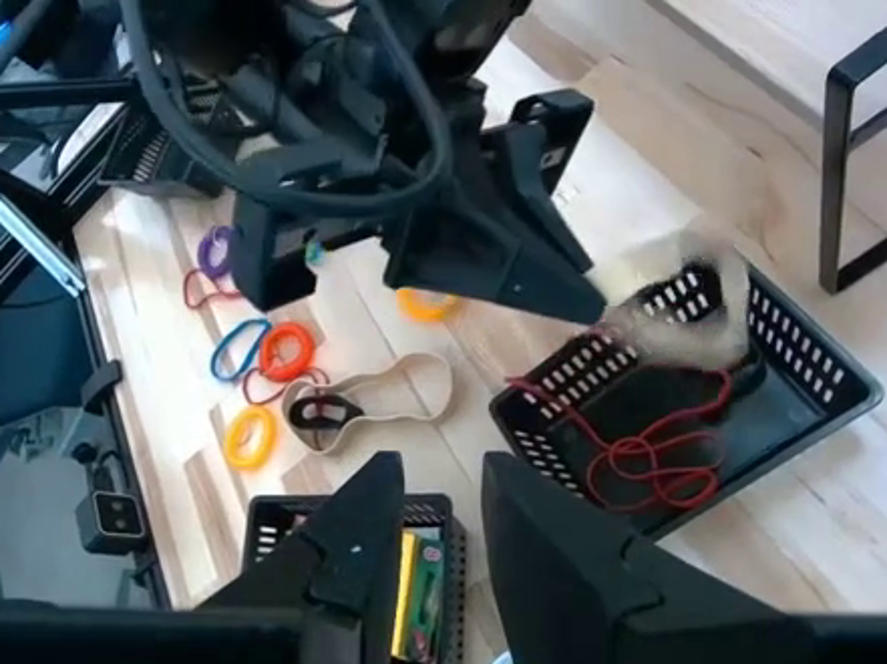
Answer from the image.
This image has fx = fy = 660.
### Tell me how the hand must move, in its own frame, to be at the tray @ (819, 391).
0.214 meters to the right, 0.074 meters down, 0.212 meters forward

